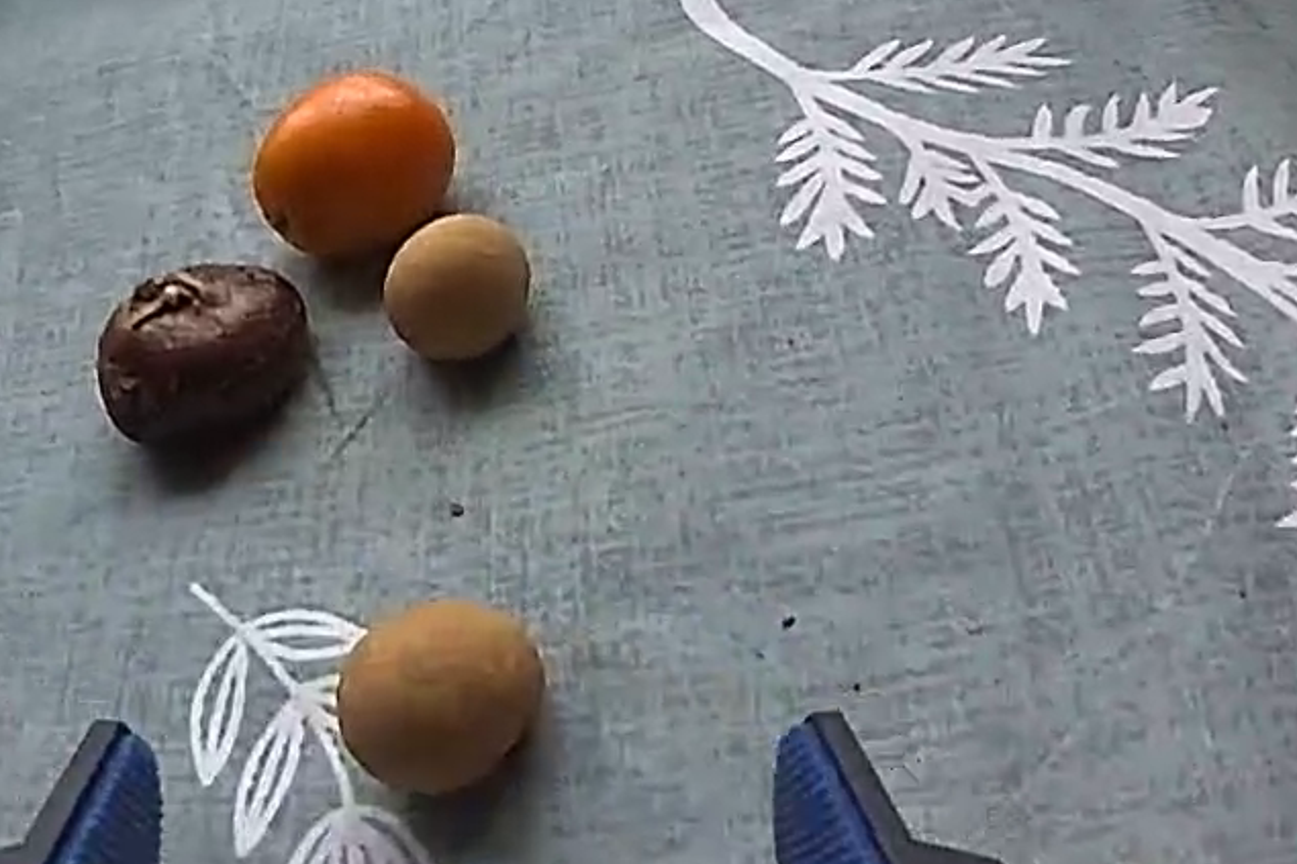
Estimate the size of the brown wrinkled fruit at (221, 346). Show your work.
Actual span ≈ 4.1 cm
Edges: (97, 376), (308, 326)
Span in pixels = √((308 - 97)² + (376 - 326)²) = 217 px
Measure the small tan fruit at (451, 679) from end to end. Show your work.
Actual span ≈ 2.8 cm
Edges: (366, 766), (513, 618)
Span in pixels = √((513 - 366)² + (766 - 618)²) = 209 px
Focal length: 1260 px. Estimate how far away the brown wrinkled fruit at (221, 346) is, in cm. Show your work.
Distance from the camera = focal length × actual span / span in pixels = 1260 × 4.1 / 217 = 23.8 cm
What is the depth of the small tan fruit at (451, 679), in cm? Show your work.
Distance from the camera = focal length × actual span / span in pixels = 1260 × 2.8 / 209 = 16.9 cm
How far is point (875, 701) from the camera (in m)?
0.166
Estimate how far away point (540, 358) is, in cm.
22.9
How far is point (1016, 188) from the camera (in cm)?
22.2
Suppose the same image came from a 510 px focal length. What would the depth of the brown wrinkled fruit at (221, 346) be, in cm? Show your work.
Distance from the camera = focal length × actual span / span in pixels = 510 × 4.1 / 217 = 9.6 cm
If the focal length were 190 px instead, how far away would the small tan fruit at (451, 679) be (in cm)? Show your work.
Distance from the camera = focal length × actual span / span in pixels = 190 × 2.8 / 209 = 2.5 cm
